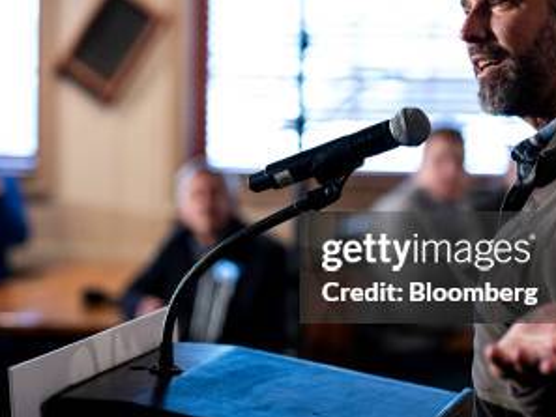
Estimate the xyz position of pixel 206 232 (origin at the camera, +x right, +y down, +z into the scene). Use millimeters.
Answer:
(-223, 76, 4148)

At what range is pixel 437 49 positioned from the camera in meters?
5.24

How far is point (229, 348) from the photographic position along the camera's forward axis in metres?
1.38

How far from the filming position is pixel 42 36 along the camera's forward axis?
5.46 meters

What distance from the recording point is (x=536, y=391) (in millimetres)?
972

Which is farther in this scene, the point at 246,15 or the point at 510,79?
the point at 246,15

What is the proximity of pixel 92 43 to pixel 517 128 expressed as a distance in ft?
6.16

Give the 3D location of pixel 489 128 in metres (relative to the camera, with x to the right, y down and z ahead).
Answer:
(0.77, -0.29, 4.86)

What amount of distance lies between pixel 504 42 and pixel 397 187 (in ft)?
13.2

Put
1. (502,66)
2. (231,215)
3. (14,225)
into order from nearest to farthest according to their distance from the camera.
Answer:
(502,66), (231,215), (14,225)

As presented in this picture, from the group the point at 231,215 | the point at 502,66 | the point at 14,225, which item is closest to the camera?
the point at 502,66

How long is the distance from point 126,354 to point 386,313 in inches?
11.4

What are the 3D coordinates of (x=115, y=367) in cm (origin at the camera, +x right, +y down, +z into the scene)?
(-16, 16, 129)

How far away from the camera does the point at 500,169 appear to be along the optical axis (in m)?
5.03

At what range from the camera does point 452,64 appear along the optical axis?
524cm

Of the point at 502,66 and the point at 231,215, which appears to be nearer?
the point at 502,66

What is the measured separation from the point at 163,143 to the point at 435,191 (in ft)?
4.41

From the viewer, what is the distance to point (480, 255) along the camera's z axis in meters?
1.30

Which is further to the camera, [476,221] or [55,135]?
[55,135]

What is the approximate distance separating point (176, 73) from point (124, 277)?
1.00 m

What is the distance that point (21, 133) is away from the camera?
18.2ft

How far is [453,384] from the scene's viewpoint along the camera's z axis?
4.43m

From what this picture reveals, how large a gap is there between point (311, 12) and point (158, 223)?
1.08m
